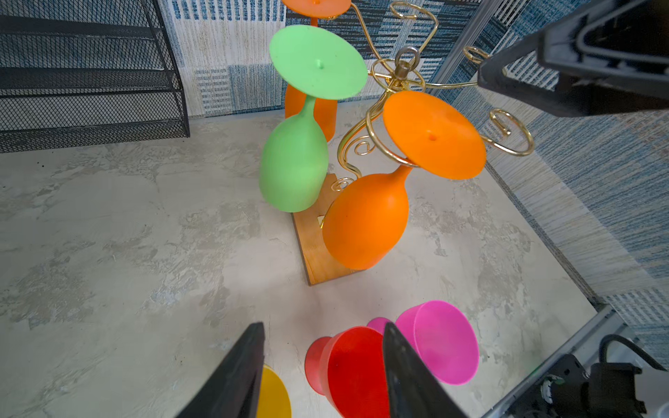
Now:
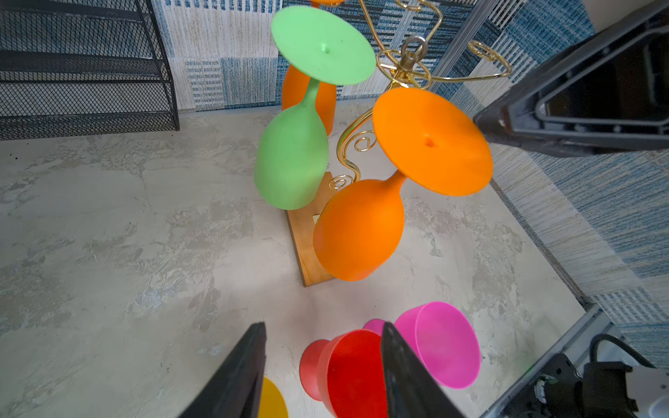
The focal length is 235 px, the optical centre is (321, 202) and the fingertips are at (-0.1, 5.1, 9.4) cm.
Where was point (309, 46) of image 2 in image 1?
[305, 63]
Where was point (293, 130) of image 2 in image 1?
[294, 138]
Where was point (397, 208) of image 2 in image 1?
[402, 200]
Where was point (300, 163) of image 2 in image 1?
[302, 168]
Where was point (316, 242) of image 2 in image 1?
[321, 241]
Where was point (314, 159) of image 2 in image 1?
[315, 165]
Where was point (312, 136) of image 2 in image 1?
[312, 143]
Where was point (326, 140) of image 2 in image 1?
[326, 147]
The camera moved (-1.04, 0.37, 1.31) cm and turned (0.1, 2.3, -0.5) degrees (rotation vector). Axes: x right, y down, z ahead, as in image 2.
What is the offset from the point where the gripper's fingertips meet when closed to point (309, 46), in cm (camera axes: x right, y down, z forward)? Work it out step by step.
Match in image 1: (305, 63)
Lens distortion: small
Without the rotation = (305, 63) rotated by (-0.1, -2.3, 0.5) degrees = (297, 63)
Disparity in y = 63 − 46 = 17 px
Pixels from centre = 63 − 202 = -139 px
Depth = (focal length × move down − pixels from centre × move ahead) ÷ disparity = (235 × 0.37 − (-139) × 1.31) ÷ 17 = (86.95 − (-182.09)) ÷ 17 = 269.04 ÷ 17 = 15.8 cm
Right of the camera ≈ -0.7 cm
Down from the camera ≈ -9.8 cm
Offset = (right, down, depth) − fingertips = (-0.7, -9.8, 15.8) − (-0.1, 5.1, 9.4) = (-0.6, -14.9, 6.4) cm
Between the fingers? no
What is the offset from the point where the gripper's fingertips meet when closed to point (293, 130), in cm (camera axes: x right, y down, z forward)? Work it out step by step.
Match in image 1: (294, 138)
Lens distortion: small
Without the rotation = (294, 138) rotated by (-0.1, -2.3, 0.5) degrees = (285, 138)
Disparity in x = 285 − 293 = -8 px, too small to triangulate
Depth ≈ 21.5 cm
Right of the camera ≈ -2.5 cm
Down from the camera ≈ -6.1 cm
Offset = (right, down, depth) − fingertips = (-2.5, -6.1, 21.5) − (-0.1, 5.1, 9.4) = (-2.4, -11.2, 12.1) cm
Between the fingers? no
